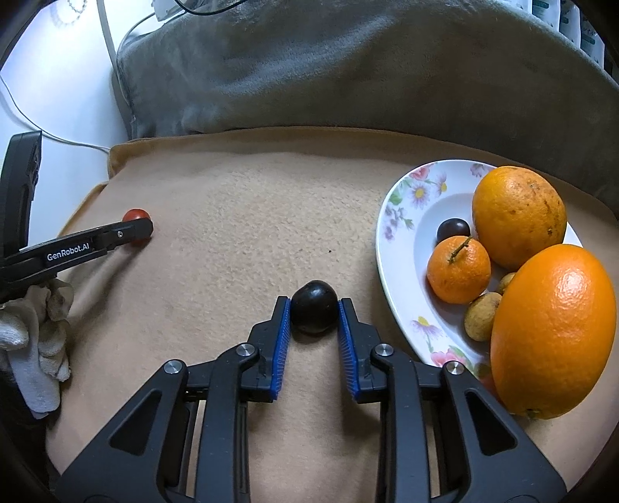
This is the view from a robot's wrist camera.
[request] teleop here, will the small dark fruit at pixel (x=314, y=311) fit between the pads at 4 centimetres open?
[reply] yes
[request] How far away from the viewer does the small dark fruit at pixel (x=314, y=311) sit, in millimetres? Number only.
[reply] 110
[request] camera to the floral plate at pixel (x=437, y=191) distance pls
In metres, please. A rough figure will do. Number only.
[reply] 0.15
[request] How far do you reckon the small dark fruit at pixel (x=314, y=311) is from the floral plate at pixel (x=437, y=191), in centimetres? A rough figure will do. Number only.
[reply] 12
